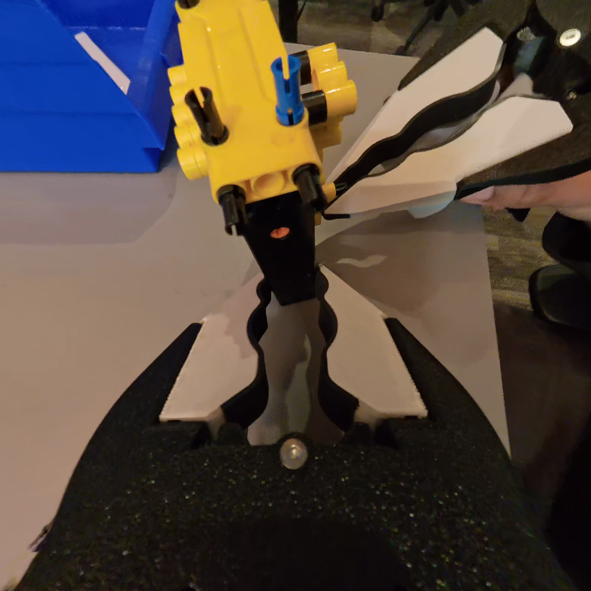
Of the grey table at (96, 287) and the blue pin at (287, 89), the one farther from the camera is the grey table.
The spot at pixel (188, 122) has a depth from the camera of 0.076 m.
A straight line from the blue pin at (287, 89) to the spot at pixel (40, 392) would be 0.200 m long.
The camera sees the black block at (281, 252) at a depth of 0.098 m.
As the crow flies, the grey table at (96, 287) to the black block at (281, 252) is 0.145 m.
